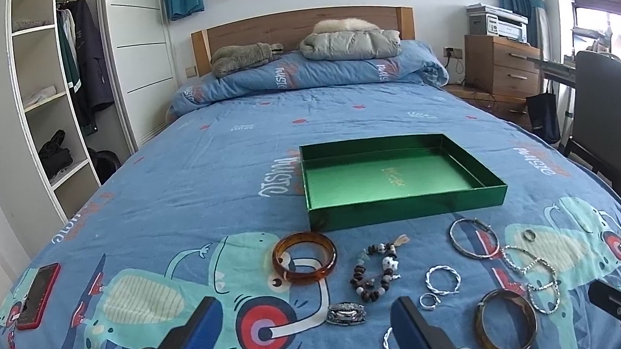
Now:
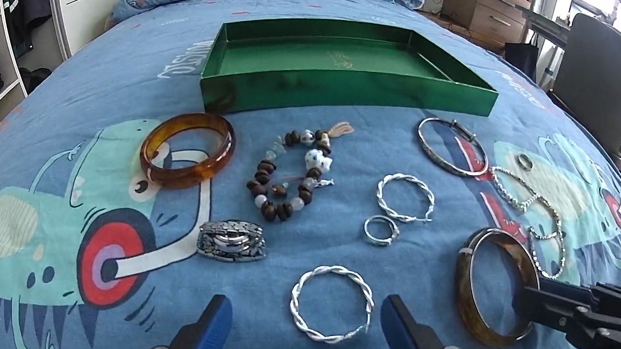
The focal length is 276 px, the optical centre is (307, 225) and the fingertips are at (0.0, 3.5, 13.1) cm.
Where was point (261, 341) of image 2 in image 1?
out of view
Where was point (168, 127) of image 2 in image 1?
[286, 242]
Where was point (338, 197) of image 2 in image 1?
[403, 285]
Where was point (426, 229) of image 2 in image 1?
[455, 297]
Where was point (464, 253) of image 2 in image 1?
[479, 305]
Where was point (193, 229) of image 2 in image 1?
[320, 308]
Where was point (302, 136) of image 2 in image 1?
[379, 248]
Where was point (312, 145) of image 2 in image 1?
[385, 253]
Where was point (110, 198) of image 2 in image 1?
[253, 289]
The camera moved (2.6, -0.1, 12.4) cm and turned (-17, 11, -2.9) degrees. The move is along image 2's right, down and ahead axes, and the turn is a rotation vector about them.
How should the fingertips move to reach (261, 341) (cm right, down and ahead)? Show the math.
Match in image 1: out of view, so can't triangulate
Depth by eye ~ 11.9 cm
Right of the camera ~ -2.1 cm
Down from the camera ~ 5.4 cm
From the fingertips = (right, down, depth) - fingertips = (-2.1, 5.4, 11.9) - (0.0, 3.5, 13.1) = (-2.1, 1.9, -1.2) cm
If I closed now, would that point be between the fingertips? maybe
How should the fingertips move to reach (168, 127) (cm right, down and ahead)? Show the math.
Match in image 1: (286, 242)
Lens distortion: too large to triangulate
Depth by eye ~ 19.5 cm
Right of the camera ~ -11.4 cm
Down from the camera ~ -8.0 cm
From the fingertips = (right, down, depth) - fingertips = (-11.4, -8.0, 19.5) - (0.0, 3.5, 13.1) = (-11.4, -11.5, 6.4) cm
If I closed now, would that point be between the fingertips? no
